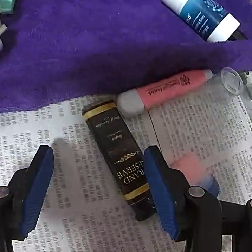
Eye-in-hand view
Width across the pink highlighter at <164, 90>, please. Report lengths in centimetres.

1.5

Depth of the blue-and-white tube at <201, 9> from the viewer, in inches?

6.4

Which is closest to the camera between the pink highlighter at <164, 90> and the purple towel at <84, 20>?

pink highlighter

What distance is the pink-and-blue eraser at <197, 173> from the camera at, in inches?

4.5

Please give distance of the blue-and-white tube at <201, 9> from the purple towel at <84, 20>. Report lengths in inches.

4.0

